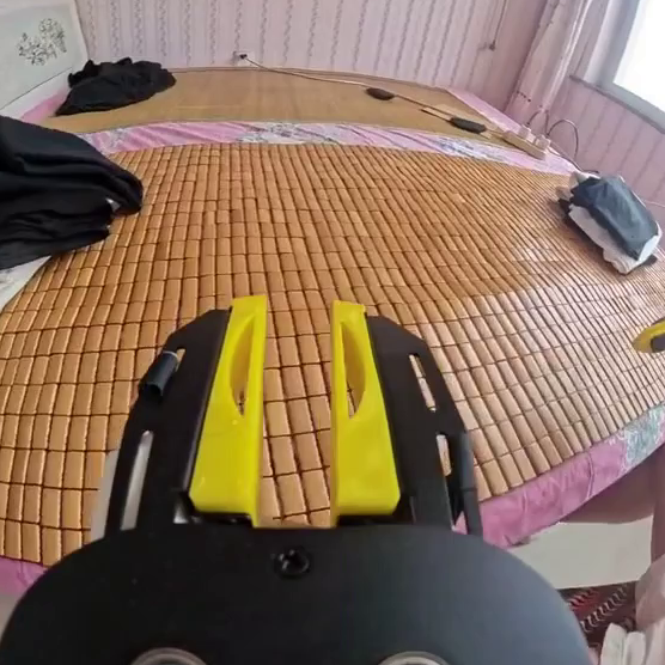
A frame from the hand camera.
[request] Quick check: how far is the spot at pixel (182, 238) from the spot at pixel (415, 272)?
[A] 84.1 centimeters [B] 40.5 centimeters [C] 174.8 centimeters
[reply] [B] 40.5 centimeters
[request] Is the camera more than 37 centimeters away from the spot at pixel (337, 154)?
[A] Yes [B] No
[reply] [A] Yes
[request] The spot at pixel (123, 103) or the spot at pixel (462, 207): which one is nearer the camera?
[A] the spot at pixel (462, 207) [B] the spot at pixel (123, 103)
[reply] [A] the spot at pixel (462, 207)
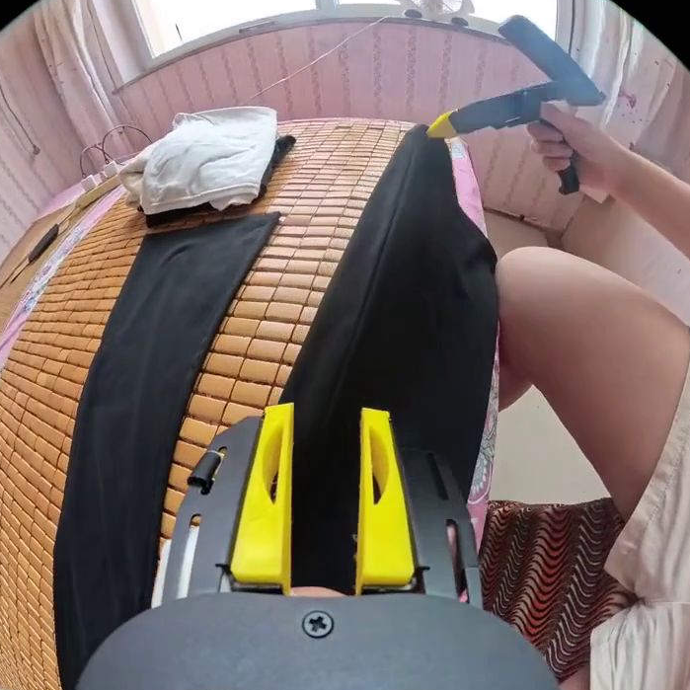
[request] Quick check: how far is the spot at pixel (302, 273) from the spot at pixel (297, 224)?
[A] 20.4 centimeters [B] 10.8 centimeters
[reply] [B] 10.8 centimeters
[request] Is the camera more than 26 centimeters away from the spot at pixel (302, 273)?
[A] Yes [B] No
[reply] [A] Yes
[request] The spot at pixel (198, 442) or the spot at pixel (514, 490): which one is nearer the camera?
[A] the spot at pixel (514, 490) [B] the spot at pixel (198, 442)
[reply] [B] the spot at pixel (198, 442)
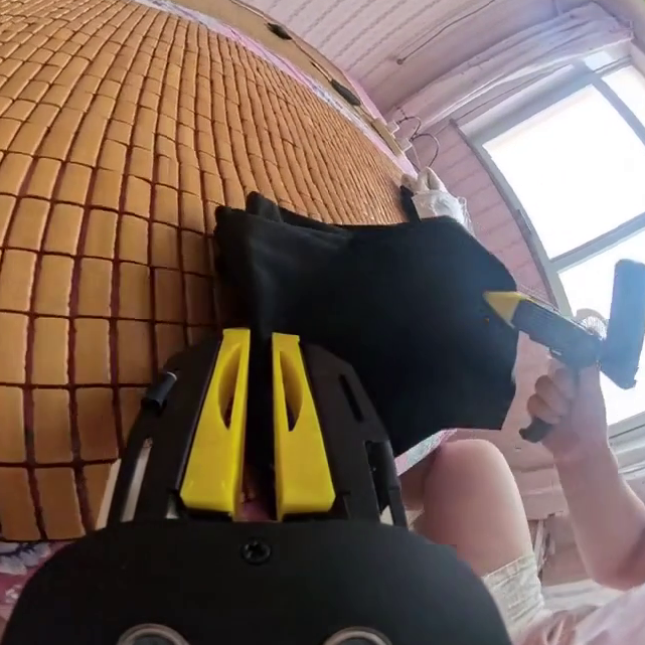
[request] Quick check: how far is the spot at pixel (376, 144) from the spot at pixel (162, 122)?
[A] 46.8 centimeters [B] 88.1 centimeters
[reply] [B] 88.1 centimeters
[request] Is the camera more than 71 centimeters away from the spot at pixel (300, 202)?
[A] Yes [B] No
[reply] [B] No
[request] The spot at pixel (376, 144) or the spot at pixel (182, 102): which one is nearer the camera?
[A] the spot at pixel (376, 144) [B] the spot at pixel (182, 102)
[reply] [B] the spot at pixel (182, 102)
